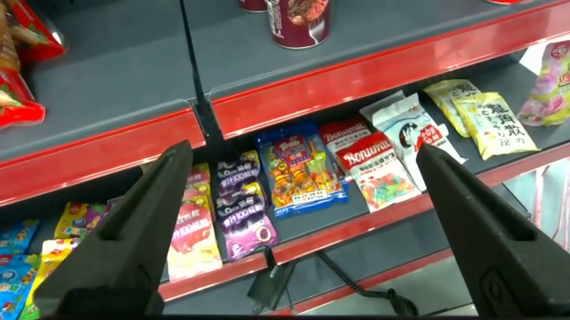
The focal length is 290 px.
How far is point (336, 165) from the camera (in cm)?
68.6
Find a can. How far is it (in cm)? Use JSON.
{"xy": [299, 17], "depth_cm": 28.3}
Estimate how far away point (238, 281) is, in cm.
93.0
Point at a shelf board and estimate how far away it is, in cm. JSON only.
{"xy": [398, 41], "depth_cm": 29.4}
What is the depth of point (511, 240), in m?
0.078
